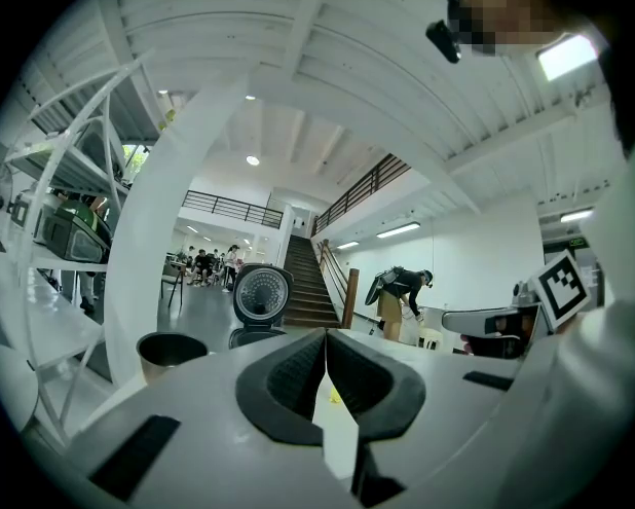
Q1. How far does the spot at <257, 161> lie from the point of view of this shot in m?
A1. 5.37 m

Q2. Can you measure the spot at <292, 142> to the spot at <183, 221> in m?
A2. 5.08 m

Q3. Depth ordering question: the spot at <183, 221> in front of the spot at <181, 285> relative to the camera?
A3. No

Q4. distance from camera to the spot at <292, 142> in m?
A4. 4.80 m

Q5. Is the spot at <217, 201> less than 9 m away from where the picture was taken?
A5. Yes

